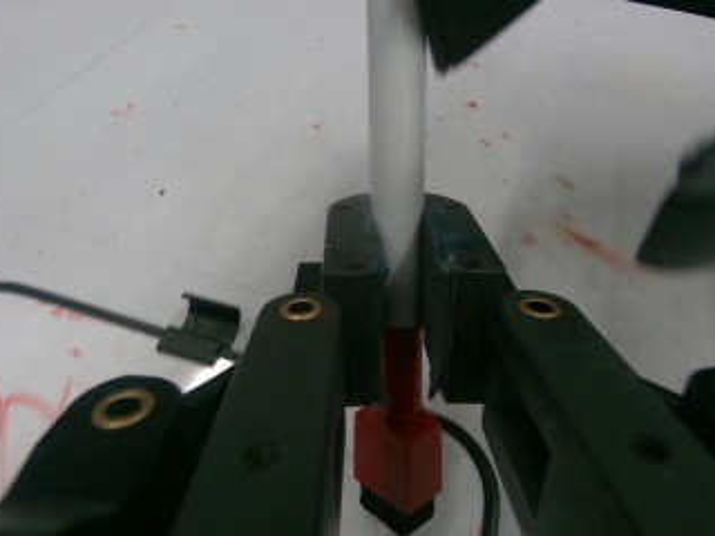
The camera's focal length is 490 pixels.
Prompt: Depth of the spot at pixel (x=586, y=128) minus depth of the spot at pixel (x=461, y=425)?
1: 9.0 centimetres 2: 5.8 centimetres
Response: 1

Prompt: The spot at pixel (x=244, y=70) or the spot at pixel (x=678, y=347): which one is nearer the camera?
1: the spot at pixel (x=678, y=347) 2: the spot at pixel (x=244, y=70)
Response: 1

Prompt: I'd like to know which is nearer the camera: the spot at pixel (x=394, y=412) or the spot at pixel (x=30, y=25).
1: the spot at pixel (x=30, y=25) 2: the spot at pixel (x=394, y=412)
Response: 2

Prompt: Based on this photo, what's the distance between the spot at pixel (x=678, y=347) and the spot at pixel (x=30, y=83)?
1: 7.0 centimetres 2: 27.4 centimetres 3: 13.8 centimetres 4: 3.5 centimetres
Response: 2

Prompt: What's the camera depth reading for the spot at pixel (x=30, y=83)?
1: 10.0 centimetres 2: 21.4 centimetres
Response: 2

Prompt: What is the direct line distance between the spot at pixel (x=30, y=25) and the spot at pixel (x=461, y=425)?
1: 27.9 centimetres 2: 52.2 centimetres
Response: 1

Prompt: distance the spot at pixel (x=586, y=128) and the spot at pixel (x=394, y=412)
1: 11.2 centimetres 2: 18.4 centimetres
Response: 2

